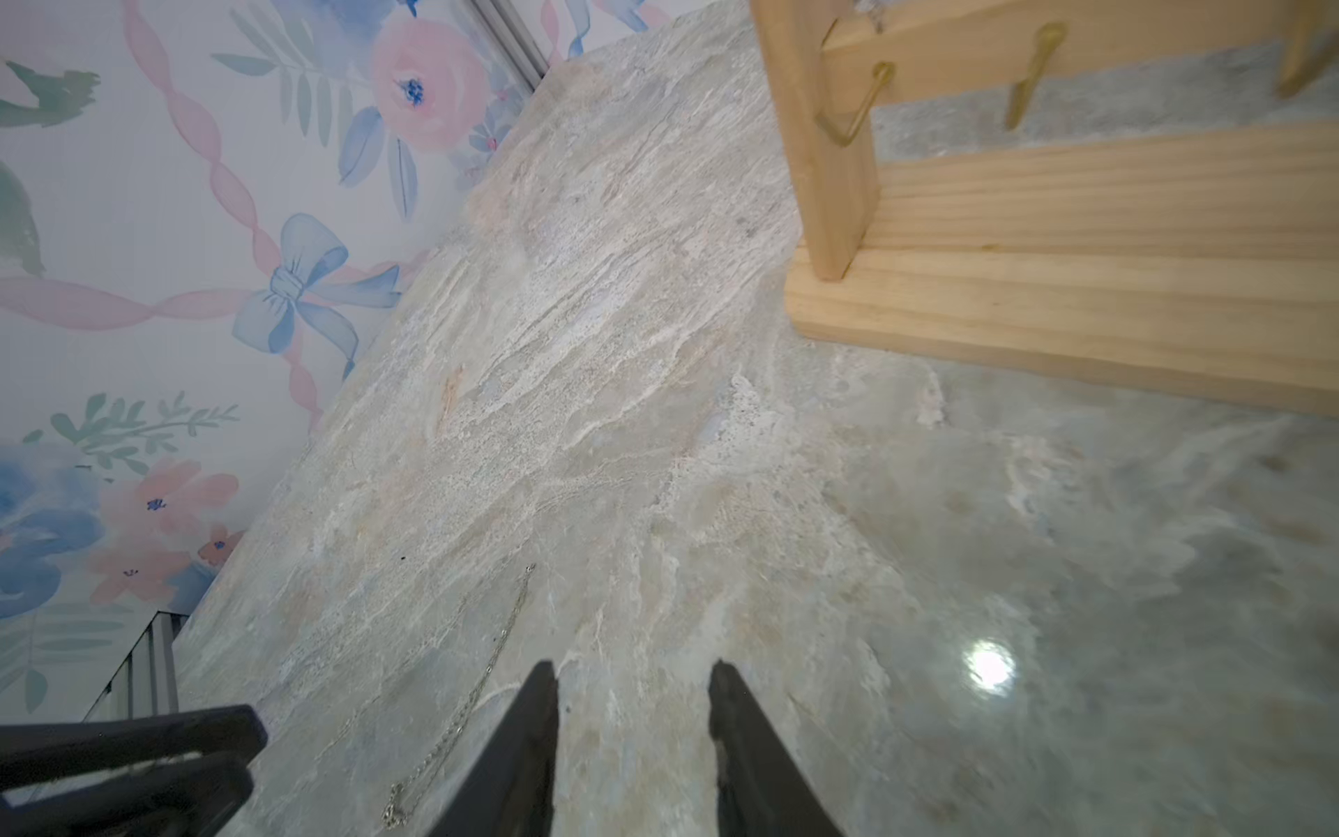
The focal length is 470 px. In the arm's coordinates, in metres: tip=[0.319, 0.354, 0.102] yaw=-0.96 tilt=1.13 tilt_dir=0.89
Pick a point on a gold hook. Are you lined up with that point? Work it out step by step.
Gold hook: at (1053, 33)
Spot straight below the gripper: (776, 716)
Error right in the image: about 0.121 m
Error up in the image: about 0.134 m
Image right, in the arm's axes = (cos(yaw), sin(yaw)) = (cos(-0.96), sin(-0.96)) = (0.574, -0.819)
Image up, in the arm's axes = (-sin(yaw), cos(yaw)) = (0.819, 0.574)
Move = error right * image right + error up * image up = 0.121 * (0.574, -0.819) + 0.134 * (0.819, 0.574) = (0.179, -0.022) m
New position = tip + move = (0.319, 0.354) + (0.179, -0.022) = (0.498, 0.332) m
Length of the move = sqrt(0.179^2 + (-0.022)^2) = 0.180 m
Lined up (within 0.02 m)? 0.180 >= 0.02, so no
